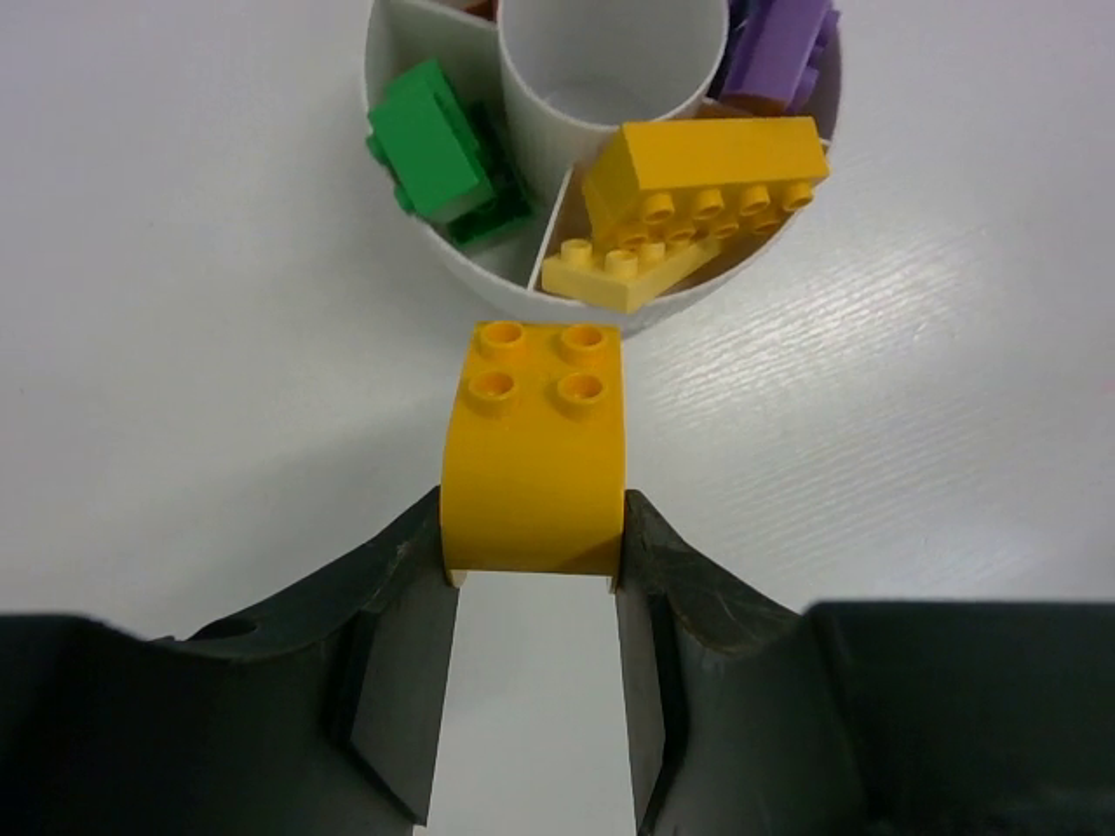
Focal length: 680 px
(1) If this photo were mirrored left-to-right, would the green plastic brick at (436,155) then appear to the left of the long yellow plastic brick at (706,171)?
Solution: no
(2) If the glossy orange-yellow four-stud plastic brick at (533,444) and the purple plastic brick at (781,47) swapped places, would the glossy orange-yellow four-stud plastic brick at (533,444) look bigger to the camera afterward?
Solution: no
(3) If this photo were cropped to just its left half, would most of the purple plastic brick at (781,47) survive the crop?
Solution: no
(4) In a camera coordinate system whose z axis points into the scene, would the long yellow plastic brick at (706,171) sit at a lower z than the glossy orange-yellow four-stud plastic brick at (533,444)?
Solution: no
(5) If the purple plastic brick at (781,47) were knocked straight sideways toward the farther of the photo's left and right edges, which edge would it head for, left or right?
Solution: left
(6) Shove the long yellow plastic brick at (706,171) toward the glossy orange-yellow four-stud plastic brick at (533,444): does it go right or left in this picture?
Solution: left
